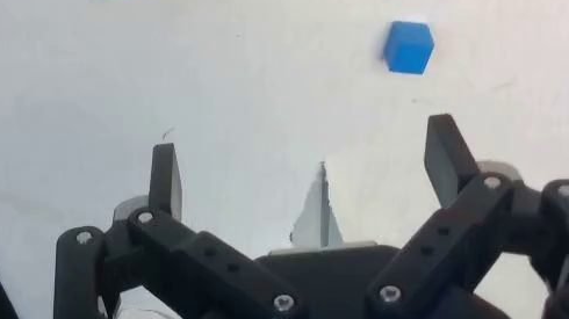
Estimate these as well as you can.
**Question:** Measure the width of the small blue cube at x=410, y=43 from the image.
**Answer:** roughly 3.8 centimeters

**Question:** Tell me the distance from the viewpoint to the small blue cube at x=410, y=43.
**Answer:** roughly 55.7 centimeters

